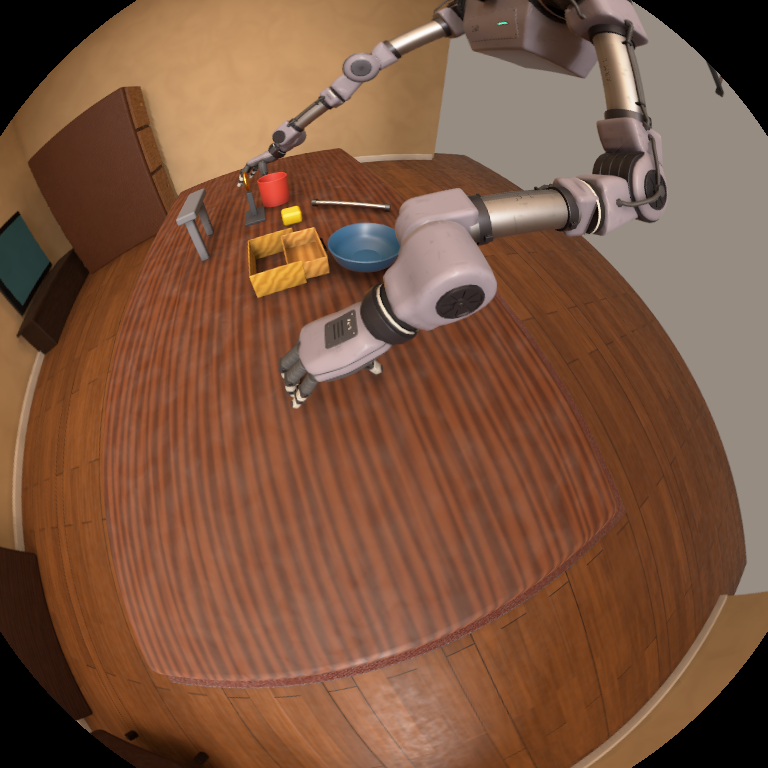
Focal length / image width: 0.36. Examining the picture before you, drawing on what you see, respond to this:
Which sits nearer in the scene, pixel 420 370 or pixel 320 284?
pixel 420 370

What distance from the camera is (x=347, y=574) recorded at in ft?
0.898

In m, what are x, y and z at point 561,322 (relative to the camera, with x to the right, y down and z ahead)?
(1.193, -0.413, 1.554)

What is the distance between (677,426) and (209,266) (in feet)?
9.204

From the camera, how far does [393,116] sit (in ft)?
7.769

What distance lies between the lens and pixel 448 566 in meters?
0.281

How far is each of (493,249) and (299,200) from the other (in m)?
1.723

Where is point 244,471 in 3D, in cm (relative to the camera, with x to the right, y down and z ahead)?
(-18.8, 11.8, 32.5)

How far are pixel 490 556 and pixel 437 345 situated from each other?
322 millimetres

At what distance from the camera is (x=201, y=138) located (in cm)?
173.7

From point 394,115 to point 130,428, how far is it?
162.75 inches

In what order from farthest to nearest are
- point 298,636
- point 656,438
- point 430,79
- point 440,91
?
point 440,91 → point 430,79 → point 656,438 → point 298,636

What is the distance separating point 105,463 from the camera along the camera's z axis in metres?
0.297

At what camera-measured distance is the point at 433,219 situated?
213 mm

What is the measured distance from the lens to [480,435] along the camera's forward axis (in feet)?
1.196

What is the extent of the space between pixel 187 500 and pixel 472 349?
49.7 cm

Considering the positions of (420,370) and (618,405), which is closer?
(420,370)

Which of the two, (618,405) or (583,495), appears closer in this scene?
(583,495)

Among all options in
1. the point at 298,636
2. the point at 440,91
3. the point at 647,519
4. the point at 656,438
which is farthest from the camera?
the point at 440,91

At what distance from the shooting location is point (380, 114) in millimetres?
2305

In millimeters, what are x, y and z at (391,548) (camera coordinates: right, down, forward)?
(9, 199, 292)

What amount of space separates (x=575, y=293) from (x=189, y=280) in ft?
7.768

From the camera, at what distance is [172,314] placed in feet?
1.485
